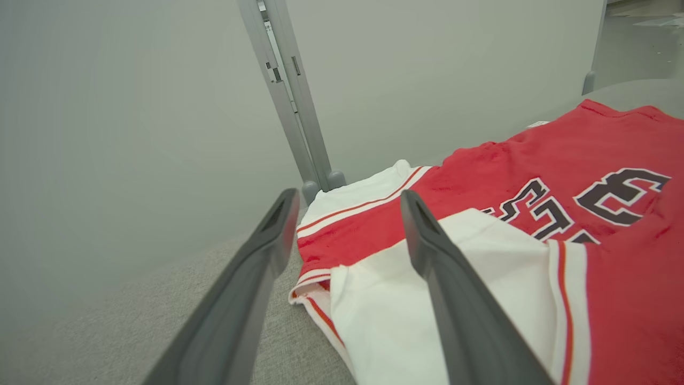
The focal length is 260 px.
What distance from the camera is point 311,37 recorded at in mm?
490

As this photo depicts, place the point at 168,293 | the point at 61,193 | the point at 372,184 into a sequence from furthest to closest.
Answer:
the point at 61,193, the point at 372,184, the point at 168,293

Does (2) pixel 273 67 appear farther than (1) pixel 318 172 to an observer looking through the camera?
No

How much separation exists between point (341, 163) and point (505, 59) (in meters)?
0.514

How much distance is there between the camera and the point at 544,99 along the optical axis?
2.580 feet

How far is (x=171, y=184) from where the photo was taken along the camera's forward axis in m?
0.507

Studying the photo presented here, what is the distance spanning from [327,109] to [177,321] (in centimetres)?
46.2

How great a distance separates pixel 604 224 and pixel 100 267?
776 mm

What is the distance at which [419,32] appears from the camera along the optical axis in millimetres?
559

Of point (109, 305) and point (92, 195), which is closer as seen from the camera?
point (109, 305)

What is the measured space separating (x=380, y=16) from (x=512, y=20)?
0.370 meters

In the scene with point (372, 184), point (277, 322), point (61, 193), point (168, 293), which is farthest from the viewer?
point (61, 193)

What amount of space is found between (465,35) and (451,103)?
6.15 inches

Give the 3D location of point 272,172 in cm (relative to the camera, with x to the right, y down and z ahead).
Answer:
(-15.2, -2.6, 57.4)

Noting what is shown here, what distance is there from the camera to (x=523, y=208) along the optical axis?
20.0cm

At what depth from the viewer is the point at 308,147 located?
582 millimetres

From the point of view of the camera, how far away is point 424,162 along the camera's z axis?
2.337ft

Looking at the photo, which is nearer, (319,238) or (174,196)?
(319,238)

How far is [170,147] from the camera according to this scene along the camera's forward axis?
18.87 inches

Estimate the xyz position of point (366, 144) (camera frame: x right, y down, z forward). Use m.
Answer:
(0.061, -0.096, 0.629)

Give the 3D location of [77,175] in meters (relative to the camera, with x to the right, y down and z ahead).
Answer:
(-0.467, -0.017, 0.439)

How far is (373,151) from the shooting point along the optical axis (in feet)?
2.116

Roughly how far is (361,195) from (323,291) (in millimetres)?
123
